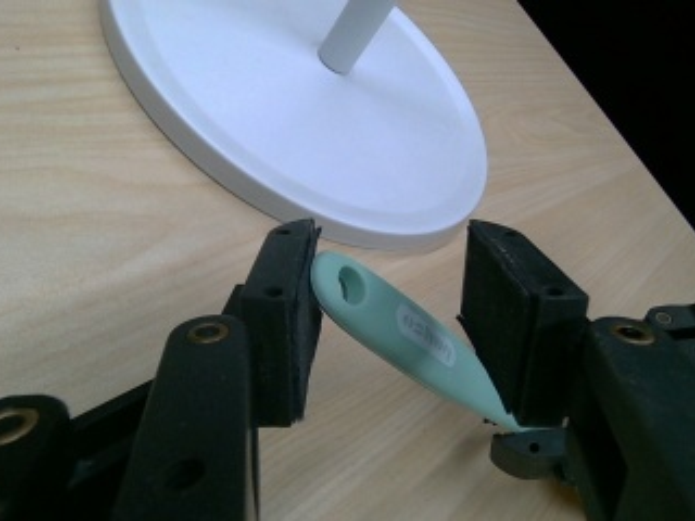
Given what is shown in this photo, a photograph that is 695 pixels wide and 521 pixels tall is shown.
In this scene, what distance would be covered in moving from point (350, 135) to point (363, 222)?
0.165ft

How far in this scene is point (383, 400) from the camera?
17.0cm

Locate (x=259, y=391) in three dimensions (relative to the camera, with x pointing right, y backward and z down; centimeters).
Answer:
(-1.5, -8.0, 2.2)

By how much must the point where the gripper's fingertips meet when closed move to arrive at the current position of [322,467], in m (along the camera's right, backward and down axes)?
(-0.020, -0.033, 0.057)

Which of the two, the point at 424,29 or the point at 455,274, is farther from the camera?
the point at 424,29

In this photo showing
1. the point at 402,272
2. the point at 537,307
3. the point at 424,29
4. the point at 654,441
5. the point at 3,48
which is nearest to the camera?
the point at 654,441

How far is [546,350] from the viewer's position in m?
0.079

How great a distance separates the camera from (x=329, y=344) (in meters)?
0.169

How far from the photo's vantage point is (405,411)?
0.565 feet

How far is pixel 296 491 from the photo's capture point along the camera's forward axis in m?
0.138

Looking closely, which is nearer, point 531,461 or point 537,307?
point 537,307

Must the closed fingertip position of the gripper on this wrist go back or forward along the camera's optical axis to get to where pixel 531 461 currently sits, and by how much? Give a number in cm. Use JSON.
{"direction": "forward", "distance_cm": 3.0}

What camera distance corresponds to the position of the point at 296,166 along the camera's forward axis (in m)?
0.190

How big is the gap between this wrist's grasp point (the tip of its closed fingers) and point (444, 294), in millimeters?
108

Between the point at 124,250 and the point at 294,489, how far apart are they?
8.8cm

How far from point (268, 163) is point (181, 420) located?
0.137m

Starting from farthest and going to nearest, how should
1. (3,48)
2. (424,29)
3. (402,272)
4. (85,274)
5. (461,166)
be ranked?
(424,29), (461,166), (402,272), (3,48), (85,274)

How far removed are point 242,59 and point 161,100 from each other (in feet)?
0.164

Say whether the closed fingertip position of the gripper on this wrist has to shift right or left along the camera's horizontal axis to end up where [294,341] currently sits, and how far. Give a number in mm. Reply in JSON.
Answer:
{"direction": "left", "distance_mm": 22}

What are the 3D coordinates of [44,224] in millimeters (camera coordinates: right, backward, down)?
(-88, -138, -10)

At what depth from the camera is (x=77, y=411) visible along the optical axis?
0.393 feet

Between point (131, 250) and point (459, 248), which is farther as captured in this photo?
point (459, 248)

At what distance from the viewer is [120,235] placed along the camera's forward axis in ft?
0.487

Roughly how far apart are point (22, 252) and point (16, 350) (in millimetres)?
28

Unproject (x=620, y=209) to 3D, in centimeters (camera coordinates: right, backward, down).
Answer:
(22.9, -38.8, -4.3)

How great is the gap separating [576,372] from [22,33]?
200 mm

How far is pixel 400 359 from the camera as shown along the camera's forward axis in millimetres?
95
